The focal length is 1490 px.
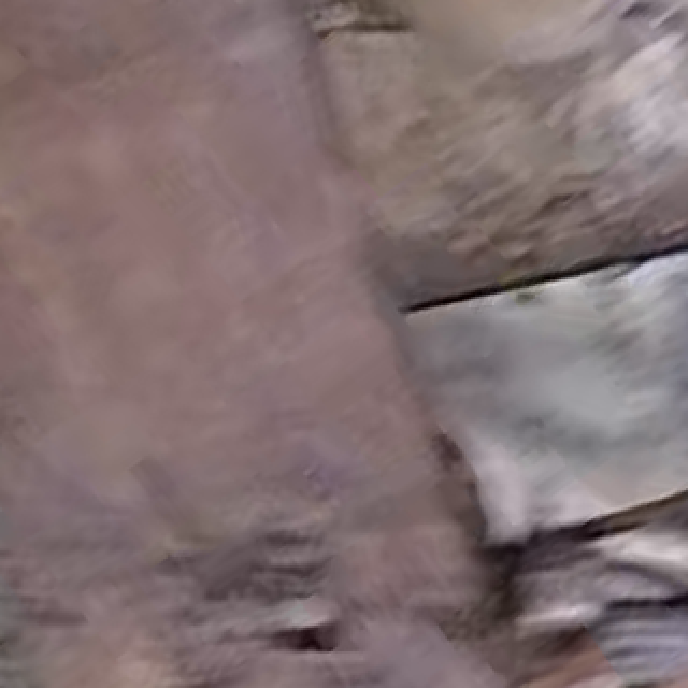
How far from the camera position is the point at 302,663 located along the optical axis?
246mm

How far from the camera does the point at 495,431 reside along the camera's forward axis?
39.2 centimetres

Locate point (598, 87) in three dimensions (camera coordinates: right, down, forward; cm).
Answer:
(7.4, -7.5, 43.5)

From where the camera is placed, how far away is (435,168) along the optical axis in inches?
16.77

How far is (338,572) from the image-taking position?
251 mm

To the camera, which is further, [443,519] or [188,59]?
[188,59]

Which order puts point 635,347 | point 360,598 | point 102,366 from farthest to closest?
point 635,347, point 102,366, point 360,598

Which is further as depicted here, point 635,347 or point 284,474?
point 635,347

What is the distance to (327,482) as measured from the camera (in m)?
0.257

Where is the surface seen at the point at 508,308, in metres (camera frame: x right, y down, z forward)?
(0.045, -0.010, 0.405)

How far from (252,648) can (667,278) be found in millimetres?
202

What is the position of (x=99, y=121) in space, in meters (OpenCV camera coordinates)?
(-0.048, -0.044, 0.293)

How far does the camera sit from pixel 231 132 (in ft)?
0.944

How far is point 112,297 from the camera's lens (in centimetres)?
28.0

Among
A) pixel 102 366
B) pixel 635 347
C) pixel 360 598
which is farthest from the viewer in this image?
pixel 635 347

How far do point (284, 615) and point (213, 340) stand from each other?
54 mm

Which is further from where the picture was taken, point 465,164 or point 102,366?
point 465,164

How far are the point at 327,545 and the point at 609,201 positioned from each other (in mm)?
202

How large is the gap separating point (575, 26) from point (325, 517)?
21.1 cm

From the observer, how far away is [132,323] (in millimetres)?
277

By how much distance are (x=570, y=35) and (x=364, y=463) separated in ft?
0.658

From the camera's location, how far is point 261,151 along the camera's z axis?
0.286 m

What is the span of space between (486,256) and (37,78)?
6.28 inches
